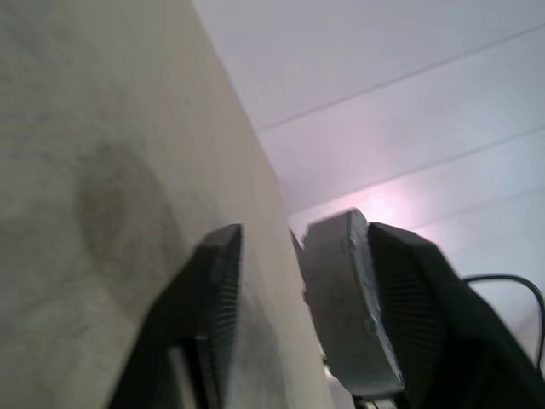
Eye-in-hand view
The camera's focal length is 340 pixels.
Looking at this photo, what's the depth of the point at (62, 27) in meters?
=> 0.18 m
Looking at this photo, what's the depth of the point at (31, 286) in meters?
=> 0.11 m
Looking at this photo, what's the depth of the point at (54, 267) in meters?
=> 0.12 m
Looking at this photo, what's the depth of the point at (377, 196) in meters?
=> 1.04 m
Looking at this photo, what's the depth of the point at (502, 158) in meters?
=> 0.99 m
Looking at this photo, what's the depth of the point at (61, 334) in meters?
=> 0.12 m
